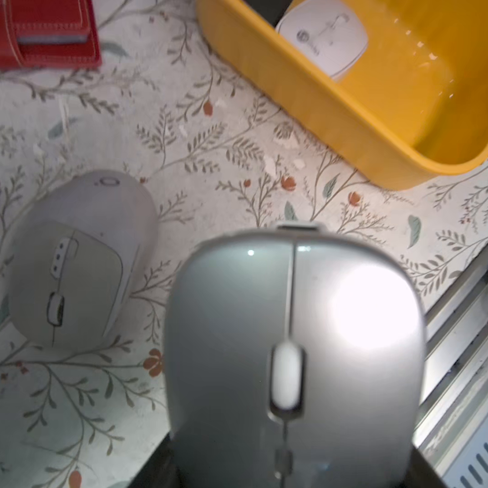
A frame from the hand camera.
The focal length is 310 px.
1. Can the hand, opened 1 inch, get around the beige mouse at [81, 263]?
No
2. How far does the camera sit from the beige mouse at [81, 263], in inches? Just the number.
7
